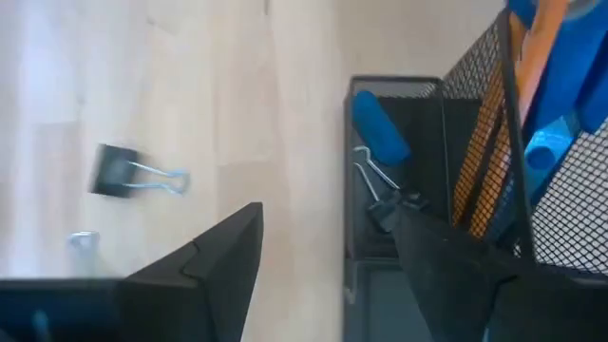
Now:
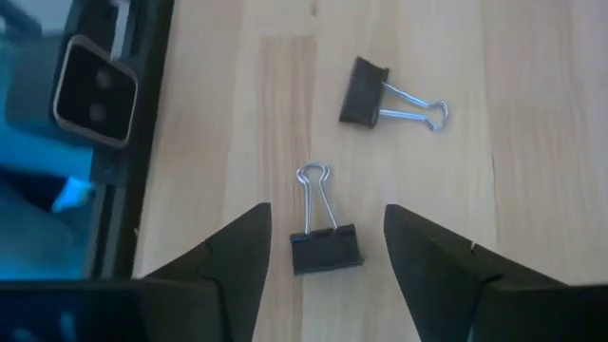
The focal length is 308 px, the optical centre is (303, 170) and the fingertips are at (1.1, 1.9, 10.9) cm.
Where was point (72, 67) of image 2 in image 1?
out of view
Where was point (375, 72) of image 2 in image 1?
[121, 155]
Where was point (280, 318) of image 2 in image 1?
out of view
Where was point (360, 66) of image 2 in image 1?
[108, 151]
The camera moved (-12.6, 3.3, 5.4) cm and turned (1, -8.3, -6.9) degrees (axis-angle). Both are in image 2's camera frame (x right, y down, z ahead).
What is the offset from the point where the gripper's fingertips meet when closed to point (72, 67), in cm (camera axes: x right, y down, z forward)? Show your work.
Match in image 1: out of view, so can't triangulate
Depth by eye ≈ 13.8 cm
Right of the camera ≈ -10.5 cm
Down from the camera ≈ -4.6 cm
From the fingertips = (right, down, depth) - fingertips = (-10.5, -4.6, 13.8) - (1.1, 1.9, 10.9) = (-11.6, -6.5, 2.9) cm
Would the fingertips close on that exact spot? no
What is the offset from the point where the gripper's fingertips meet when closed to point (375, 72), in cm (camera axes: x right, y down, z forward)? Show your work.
Match in image 1: (121, 155)
Lens distortion: small
With the camera's turn undone = (121, 155) rotated by (-1, 8.3, 6.9) degrees = (179, 144)
Shift in x = 179 - 375 = -196 px
Pixels from centre = 179 - 303 = -124 px
Depth = (focal length · move right - pixels from centre · move ahead) / shift = (308 · (-12.6) - (-124) · 5.4) / (-196) = (-3880.8 - (-669.6)) / (-196) = -3211.2 / (-196) = 16.4 cm
Right of the camera = (x - centre x) · depth / focal length = (375 - 303) · 16.4 / 308 = 3.8 cm
Down from the camera = (y - centre y) · depth / focal length = (72 - 170) · 16.4 / 308 = -5.2 cm
From the fingertips = (right, down, depth) - fingertips = (3.8, -5.2, 16.4) - (1.1, 1.9, 10.9) = (2.7, -7.1, 5.5) cm
Would the fingertips close on that exact spot? no
